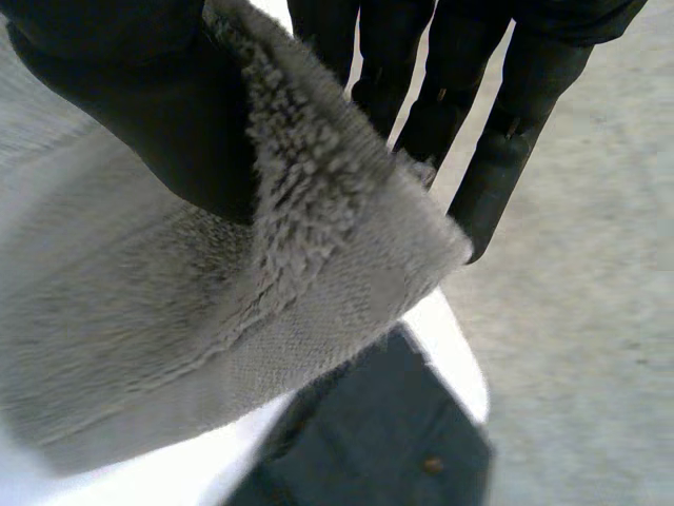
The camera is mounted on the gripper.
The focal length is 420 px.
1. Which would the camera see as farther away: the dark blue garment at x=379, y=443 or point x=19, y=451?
The dark blue garment at x=379, y=443
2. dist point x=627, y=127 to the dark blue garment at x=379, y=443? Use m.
0.454 metres
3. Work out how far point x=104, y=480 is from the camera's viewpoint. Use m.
0.233 metres
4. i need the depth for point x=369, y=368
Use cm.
35.3 centimetres
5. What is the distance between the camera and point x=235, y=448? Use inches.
11.7 inches
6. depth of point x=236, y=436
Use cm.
30.0 centimetres
